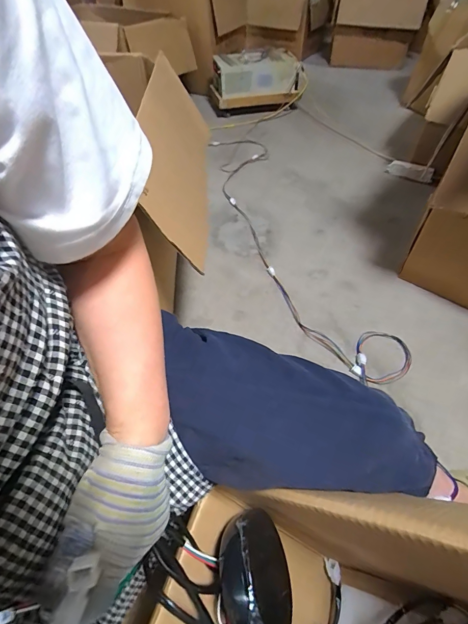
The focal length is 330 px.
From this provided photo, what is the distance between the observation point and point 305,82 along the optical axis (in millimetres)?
1695

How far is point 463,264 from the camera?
0.851 m

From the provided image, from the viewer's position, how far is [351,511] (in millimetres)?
277

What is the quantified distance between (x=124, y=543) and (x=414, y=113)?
207.2 cm

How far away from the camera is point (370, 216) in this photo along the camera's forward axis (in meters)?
1.236

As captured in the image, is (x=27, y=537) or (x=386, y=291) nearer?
(x=27, y=537)

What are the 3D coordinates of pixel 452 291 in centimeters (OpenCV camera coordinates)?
(61.3, -5.6, 92.4)

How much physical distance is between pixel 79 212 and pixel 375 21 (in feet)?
9.034

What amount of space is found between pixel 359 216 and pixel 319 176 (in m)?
0.280

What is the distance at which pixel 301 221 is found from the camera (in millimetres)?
1200

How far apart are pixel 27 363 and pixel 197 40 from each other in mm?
2198

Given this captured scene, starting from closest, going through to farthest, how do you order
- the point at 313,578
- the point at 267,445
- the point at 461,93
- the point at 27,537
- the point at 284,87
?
the point at 27,537 → the point at 267,445 → the point at 313,578 → the point at 461,93 → the point at 284,87

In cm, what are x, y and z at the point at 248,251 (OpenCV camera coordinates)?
(4.8, -20.6, 113.0)

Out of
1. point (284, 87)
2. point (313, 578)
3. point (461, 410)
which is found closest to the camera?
point (313, 578)

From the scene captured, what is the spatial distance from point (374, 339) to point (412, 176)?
901mm

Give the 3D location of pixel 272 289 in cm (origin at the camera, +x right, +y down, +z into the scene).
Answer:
(11.6, -6.8, 99.4)

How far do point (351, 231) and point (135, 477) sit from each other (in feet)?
3.721

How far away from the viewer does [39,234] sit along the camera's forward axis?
223 mm

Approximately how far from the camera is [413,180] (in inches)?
54.72

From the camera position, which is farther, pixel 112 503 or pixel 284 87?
pixel 284 87

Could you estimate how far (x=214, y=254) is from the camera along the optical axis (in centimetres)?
112.5

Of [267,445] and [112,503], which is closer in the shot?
[112,503]

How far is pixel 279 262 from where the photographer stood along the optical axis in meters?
1.089
